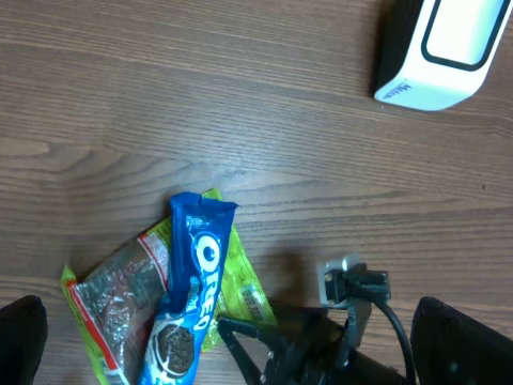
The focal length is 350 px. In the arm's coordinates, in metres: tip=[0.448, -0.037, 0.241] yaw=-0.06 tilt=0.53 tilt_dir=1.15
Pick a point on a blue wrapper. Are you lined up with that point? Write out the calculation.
Blue wrapper: at (202, 215)
Spot straight below the gripper: (175, 242)
Gap right in the picture ≈ 0.021 m
Gap up in the picture ≈ 0.022 m
Picture right, in the arm's axes = (cos(yaw), sin(yaw)) = (cos(-0.06), sin(-0.06)) = (0.998, -0.060)
Picture up, in the arm's axes = (-sin(yaw), cos(yaw)) = (0.060, 0.998)
Move = gap right × picture right + gap up × picture up = 0.021 × (0.998, -0.060) + 0.022 × (0.060, 0.998) = (0.022, 0.021) m
Goal = tip + move = (0.448, -0.037) + (0.022, 0.021) = (0.470, -0.016) m
Length of the move = √(0.022² + 0.021²) = 0.030 m
Lined up (within 0.02 m)? 0.030 ≥ 0.02, so no
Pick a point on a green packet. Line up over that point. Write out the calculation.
Green packet: at (113, 299)
Spot straight below the gripper: (175, 242)
Gap right in the picture ≈ -0.051 m
Gap up in the picture ≈ -0.052 m
Picture right, in the arm's axes = (cos(yaw), sin(yaw)) = (cos(-0.06), sin(-0.06)) = (0.998, -0.060)
Picture up, in the arm's axes = (-sin(yaw), cos(yaw)) = (0.060, 0.998)
Move = gap right × picture right + gap up × picture up = -0.051 × (0.998, -0.060) + (-0.052) × (0.060, 0.998) = (-0.054, -0.049) m
Goal = tip + move = (0.448, -0.037) + (-0.054, -0.049) = (0.394, -0.086) m
Length of the move = √((-0.054)² + (-0.049)²) = 0.073 m
Already lined up (within 0.02 m)? 0.073 ≥ 0.02, so no
